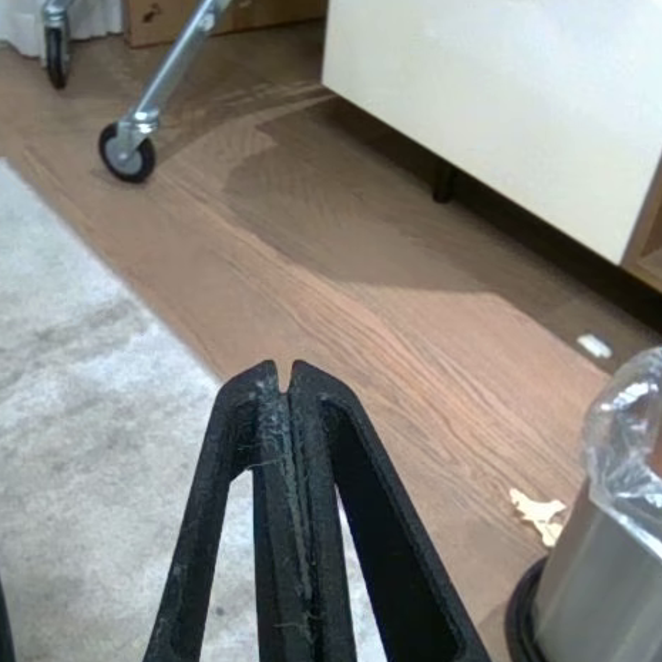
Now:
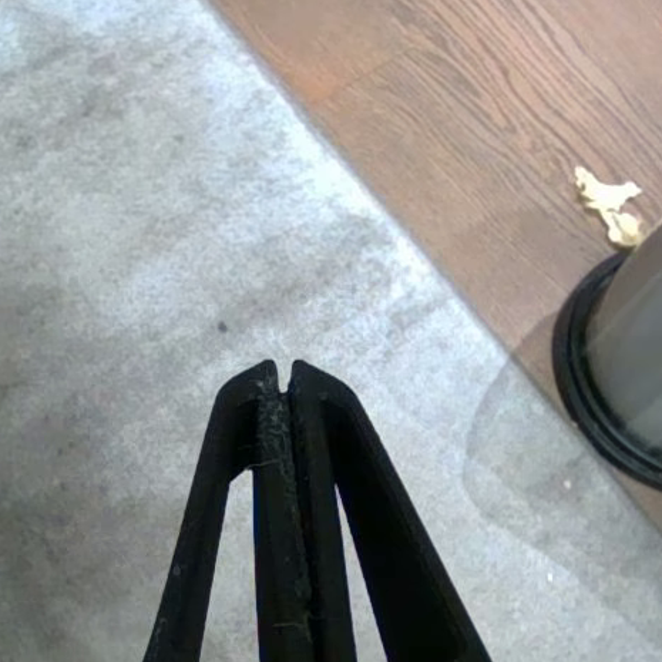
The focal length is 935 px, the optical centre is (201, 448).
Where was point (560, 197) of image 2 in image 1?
[499, 512]
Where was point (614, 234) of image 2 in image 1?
[547, 539]
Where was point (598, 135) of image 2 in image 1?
[526, 466]
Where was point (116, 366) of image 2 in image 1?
[127, 642]
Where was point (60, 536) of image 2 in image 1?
out of view
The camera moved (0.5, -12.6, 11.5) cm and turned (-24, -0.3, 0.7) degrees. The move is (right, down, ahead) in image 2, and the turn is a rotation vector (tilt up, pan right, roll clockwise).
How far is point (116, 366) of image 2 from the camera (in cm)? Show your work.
Match in image 1: (127, 642)
Lens distortion: small
Corrected for the turn = (127, 642) rotated by (24, 0.3, -0.7) degrees = (132, 245)
Parallax in y = 245 - 366 = -121 px
Pixels from centre = 245 - 448 = -203 px
Depth = (focal length * move down - pixels from centre * move ahead) / parallax = (935 * (-12.6) - (-203) * 11.5) / (-121) = (-11781 - (-2334.5)) / (-121) = -9446.5 / (-121) = 78.1 cm
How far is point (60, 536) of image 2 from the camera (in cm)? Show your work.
Match in image 1: out of view, so can't triangulate
Estimated depth ≈ 74.6 cm
